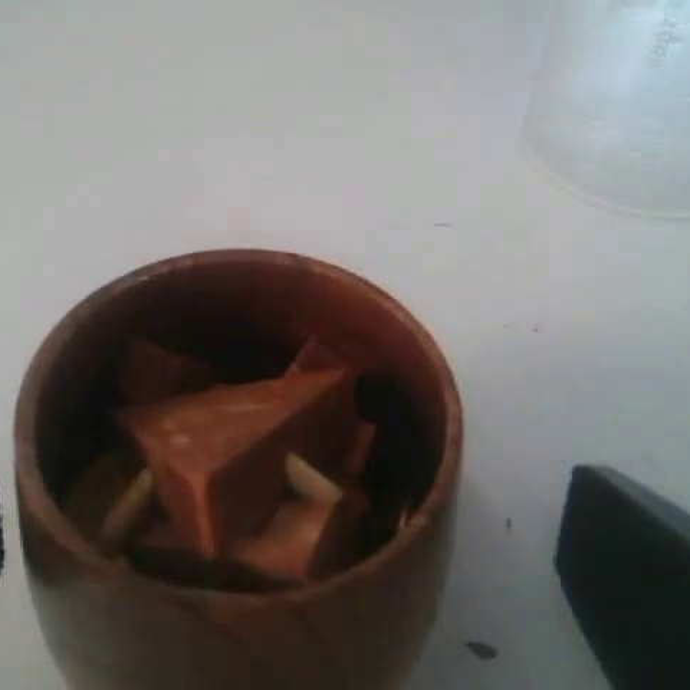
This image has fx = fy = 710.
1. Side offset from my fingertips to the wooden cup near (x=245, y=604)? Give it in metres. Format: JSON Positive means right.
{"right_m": -0.005}
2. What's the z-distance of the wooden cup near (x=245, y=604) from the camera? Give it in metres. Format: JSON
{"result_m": 0.087}
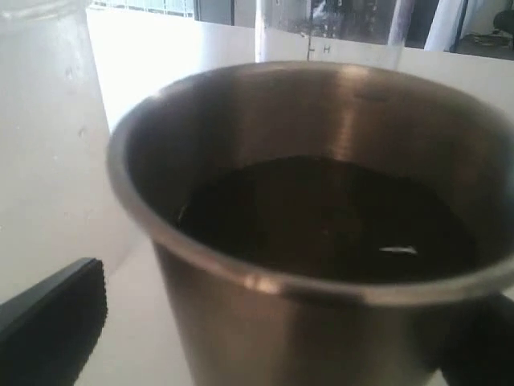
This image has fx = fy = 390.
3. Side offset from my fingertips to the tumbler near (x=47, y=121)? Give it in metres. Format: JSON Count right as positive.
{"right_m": -0.079}
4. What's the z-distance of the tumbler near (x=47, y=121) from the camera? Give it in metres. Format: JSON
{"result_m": 0.148}
